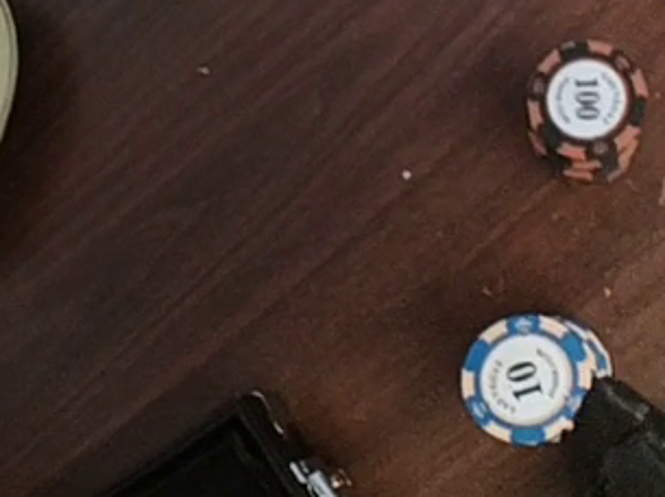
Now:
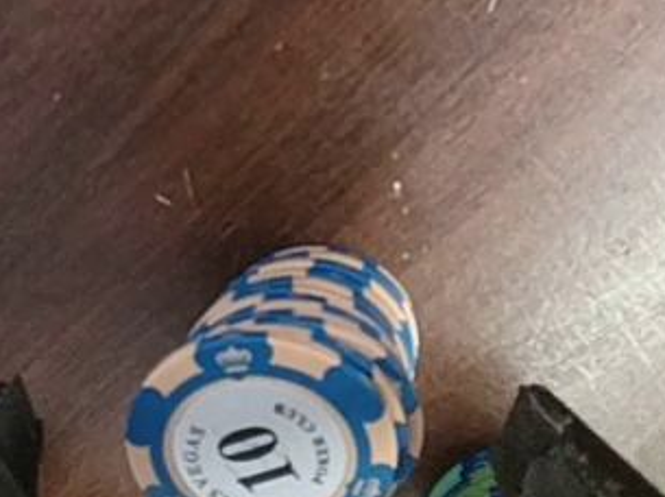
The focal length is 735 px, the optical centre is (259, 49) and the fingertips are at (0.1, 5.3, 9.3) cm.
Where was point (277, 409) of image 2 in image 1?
[538, 352]
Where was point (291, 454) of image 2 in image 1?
[540, 379]
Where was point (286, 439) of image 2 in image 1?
[540, 370]
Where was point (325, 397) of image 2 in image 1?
[561, 347]
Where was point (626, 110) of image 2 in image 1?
out of view
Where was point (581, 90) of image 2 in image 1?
out of view
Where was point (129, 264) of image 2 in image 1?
[463, 326]
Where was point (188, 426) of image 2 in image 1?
[495, 360]
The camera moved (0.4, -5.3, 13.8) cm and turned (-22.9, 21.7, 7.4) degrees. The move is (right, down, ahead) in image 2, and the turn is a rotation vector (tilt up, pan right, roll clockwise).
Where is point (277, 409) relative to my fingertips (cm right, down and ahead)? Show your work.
Match in image 1: (538, 352)
Lens distortion: large, but it has little effect on this depth
Without the rotation = (538, 352) rotated by (22.9, -21.7, -7.4) degrees = (250, 15)
Parallax in y = 15 − 409 = -394 px
Pixels from centre = 15 − 49 = -34 px
Depth = (focal length × move down − pixels from centre × move ahead) ÷ parallax = (735 × (-5.3) − (-34) × 13.8) ÷ (-394) = (-3895.5 − (-469.2)) ÷ (-394) = -3426.3 ÷ (-394) = 8.7 cm
Right of the camera ≈ 0.2 cm
Down from the camera ≈ 4.7 cm
Offset = (right, down, depth) − fingertips = (0.2, 4.7, 8.7) − (0.1, 5.3, 9.3) = (0.1, -0.6, -0.6) cm
Between the fingers? yes
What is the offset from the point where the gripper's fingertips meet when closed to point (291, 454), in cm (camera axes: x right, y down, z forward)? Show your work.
Match in image 1: (540, 379)
Lens distortion: large, but it has little effect on this depth
Without the rotation = (540, 379) rotated by (22.9, -21.7, -7.4) degrees = (253, 37)
Parallax in y = 37 − 454 = -417 px
Pixels from centre = 37 − 49 = -12 px
Depth = (focal length × move down − pixels from centre × move ahead) ÷ parallax = (735 × (-5.3) − (-12) × 13.8) ÷ (-417) = (-3895.5 − (-165.6)) ÷ (-417) = -3729.9 ÷ (-417) = 8.9 cm
Right of the camera ≈ 0.4 cm
Down from the camera ≈ 5.5 cm
Offset = (right, down, depth) − fingertips = (0.4, 5.5, 8.9) − (0.1, 5.3, 9.3) = (0.3, 0.2, -0.4) cm
Between the fingers? yes
